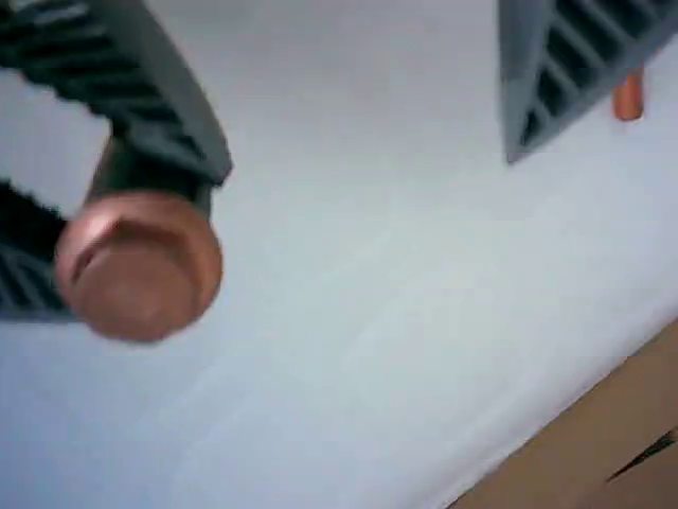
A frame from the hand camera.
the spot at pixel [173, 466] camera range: 27 cm.
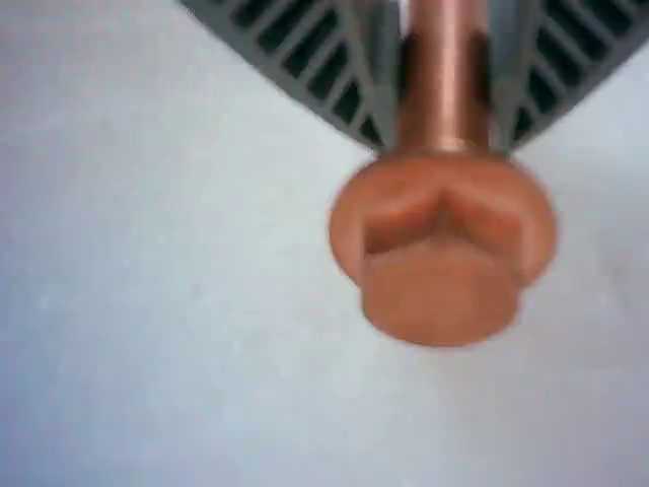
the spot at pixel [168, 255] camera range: 14 cm.
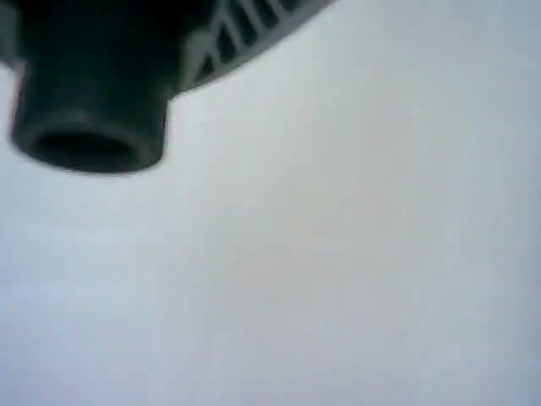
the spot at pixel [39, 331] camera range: 25 cm.
